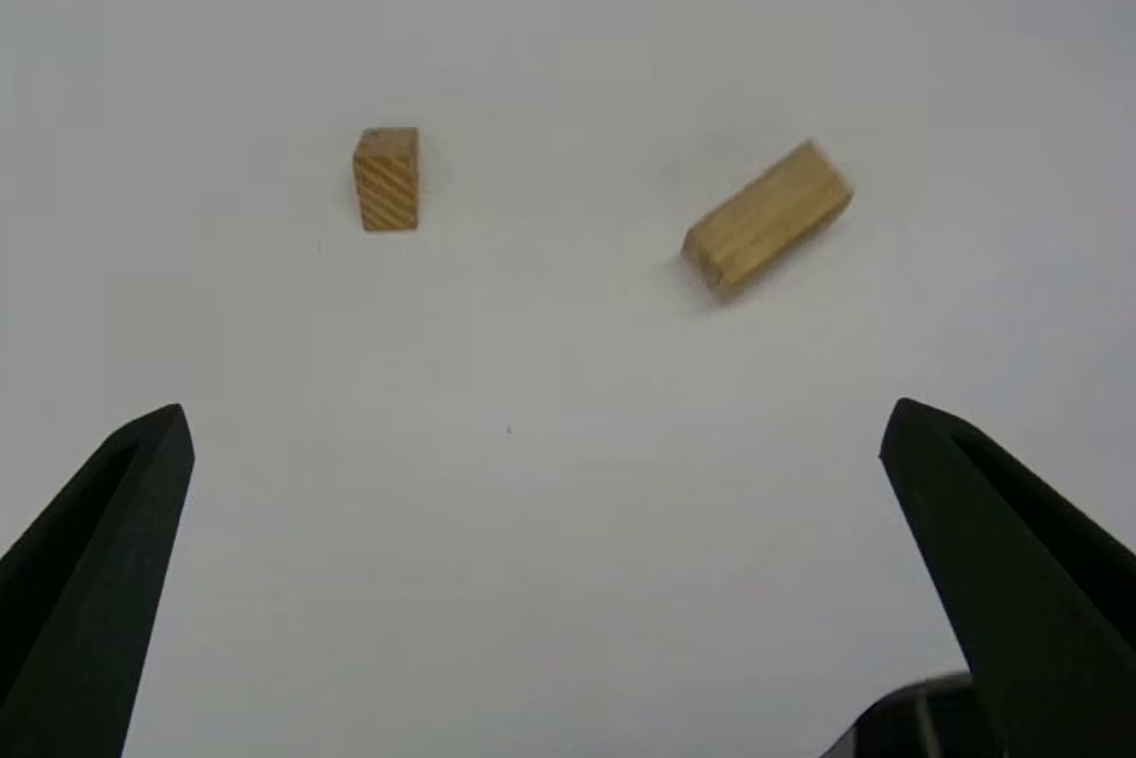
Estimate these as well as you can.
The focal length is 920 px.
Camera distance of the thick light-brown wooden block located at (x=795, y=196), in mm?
Around 361 millimetres.
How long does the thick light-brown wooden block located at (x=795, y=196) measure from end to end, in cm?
Around 6.4 centimetres.
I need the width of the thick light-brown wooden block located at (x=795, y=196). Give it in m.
Around 0.030 metres.
